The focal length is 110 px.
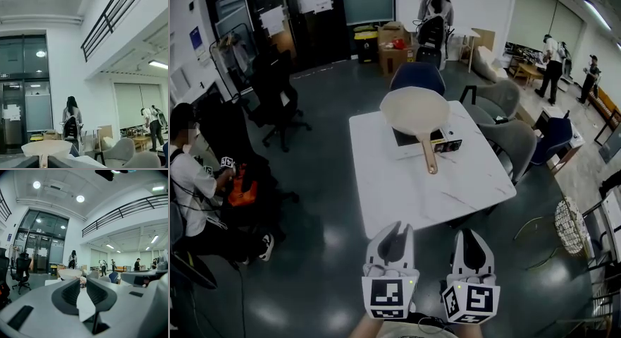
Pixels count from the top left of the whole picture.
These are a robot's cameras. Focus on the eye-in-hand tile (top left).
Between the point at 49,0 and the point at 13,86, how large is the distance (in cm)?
324.4

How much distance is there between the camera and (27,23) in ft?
11.864

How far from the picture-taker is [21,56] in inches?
139.34

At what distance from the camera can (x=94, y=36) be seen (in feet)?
11.287

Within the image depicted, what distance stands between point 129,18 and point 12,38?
12.830ft

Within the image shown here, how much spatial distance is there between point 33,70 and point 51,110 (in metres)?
1.534

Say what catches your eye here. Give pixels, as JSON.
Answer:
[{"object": "pan", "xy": [48, 149]}]

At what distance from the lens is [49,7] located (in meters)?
3.648

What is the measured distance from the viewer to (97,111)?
362.6cm

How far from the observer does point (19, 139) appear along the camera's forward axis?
8.761 ft

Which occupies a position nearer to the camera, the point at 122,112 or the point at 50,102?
the point at 50,102

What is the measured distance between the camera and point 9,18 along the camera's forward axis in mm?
3068

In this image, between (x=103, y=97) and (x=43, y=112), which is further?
(x=103, y=97)

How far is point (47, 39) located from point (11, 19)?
151.5cm

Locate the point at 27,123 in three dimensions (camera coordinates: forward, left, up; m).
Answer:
(2.933, 1.691, -1.219)

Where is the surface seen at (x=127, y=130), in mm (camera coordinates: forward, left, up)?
(4019, -1679, -1629)

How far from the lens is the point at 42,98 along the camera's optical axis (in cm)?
337.0
